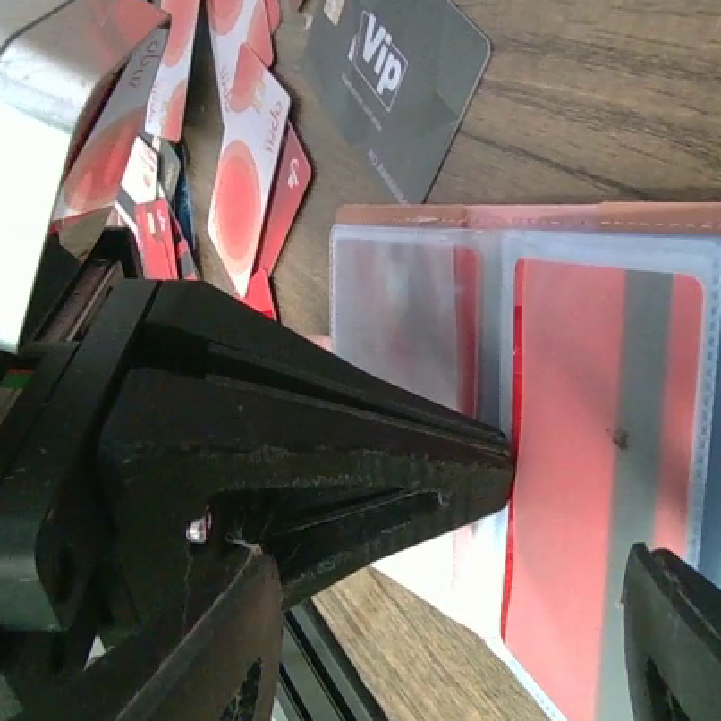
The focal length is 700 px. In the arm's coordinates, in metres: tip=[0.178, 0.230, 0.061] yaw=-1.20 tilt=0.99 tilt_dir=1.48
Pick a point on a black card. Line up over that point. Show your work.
Black card: pixel (394, 56)
Spot straight below the gripper: (626, 537)
Error right in the picture: about -0.089 m
Error up in the picture: about 0.105 m
Picture right, in the arm's axes = (cos(yaw), sin(yaw)) = (cos(-1.20), sin(-1.20)) = (0.362, -0.932)
Picture up, in the arm's axes = (-sin(yaw), cos(yaw)) = (0.932, 0.362)
Move = error right * picture right + error up * picture up = -0.089 * (0.362, -0.932) + 0.105 * (0.932, 0.362) = (0.066, 0.121) m
Goal = tip + move = (0.178, 0.230) + (0.066, 0.121) = (0.244, 0.351) m
Length of the move = sqrt(0.066^2 + 0.121^2) = 0.138 m
Lined up already (within 0.02 m)? 0.138 >= 0.02, so no
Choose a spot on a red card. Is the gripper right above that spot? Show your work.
Red card: pixel (294, 176)
Spot straight below the gripper: (626, 537)
Error right in the picture: about -0.153 m
Error up in the picture: about 0.082 m
Picture right, in the arm's axes = (cos(yaw), sin(yaw)) = (cos(-1.20), sin(-1.20)) = (0.362, -0.932)
Picture up, in the arm's axes = (-sin(yaw), cos(yaw)) = (0.932, 0.362)
Move = error right * picture right + error up * picture up = -0.153 * (0.362, -0.932) + 0.082 * (0.932, 0.362) = (0.021, 0.172) m
Goal = tip + move = (0.178, 0.230) + (0.021, 0.172) = (0.199, 0.402) m
Length of the move = sqrt(0.021^2 + 0.172^2) = 0.173 m
Lined up (within 0.02 m)? 0.173 >= 0.02, so no
